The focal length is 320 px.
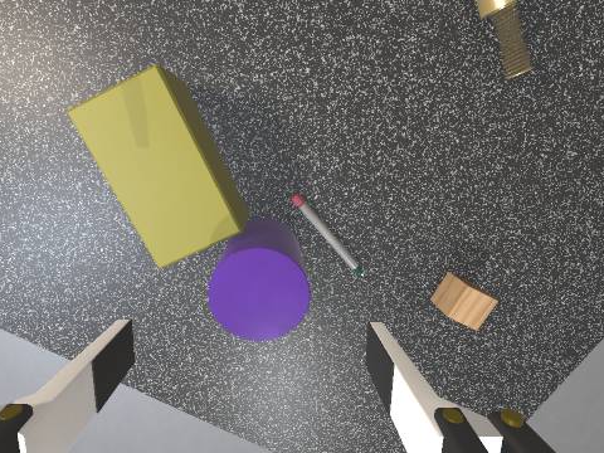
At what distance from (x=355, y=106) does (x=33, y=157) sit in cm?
24.2

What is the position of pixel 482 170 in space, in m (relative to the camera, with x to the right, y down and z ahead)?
(0.137, -0.043, 0.260)

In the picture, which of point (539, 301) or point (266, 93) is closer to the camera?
point (266, 93)

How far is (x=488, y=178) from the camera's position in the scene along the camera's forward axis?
0.262m

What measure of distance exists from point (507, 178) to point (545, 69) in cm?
7.8

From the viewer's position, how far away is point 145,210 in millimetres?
187

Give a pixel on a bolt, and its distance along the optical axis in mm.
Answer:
(507, 34), 223 mm

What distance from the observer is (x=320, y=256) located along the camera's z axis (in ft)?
0.874

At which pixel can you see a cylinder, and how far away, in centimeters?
(259, 282), 18.5 centimeters

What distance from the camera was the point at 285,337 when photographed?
0.282 m

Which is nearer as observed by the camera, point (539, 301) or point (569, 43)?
point (569, 43)

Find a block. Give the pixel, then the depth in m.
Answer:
[161, 164], 0.182 m

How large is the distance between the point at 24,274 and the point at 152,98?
197 mm

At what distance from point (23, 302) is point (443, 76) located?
1.231 feet

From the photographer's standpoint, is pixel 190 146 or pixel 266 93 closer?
pixel 190 146

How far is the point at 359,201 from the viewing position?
0.258m

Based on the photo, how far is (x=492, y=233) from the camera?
274 millimetres

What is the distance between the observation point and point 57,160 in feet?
0.755

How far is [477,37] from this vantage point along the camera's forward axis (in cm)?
23.6

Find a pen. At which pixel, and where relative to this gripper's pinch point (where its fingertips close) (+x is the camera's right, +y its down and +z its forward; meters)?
[326, 233], offset (0.040, -0.044, 0.118)

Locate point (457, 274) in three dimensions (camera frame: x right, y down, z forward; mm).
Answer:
(128, 40, 281)
